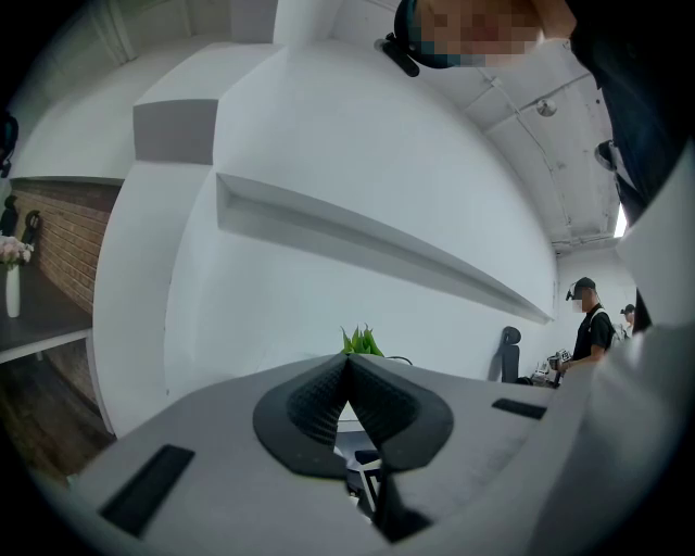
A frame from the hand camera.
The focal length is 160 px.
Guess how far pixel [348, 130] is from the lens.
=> 53.1 cm
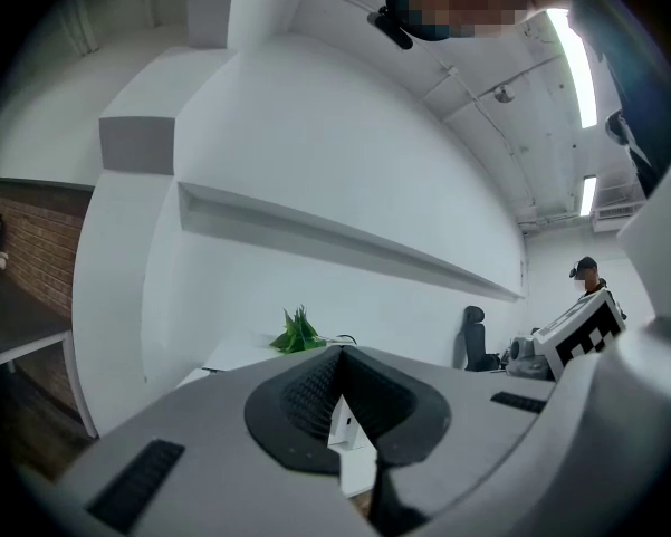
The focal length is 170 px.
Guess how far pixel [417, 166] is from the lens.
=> 91.4 cm
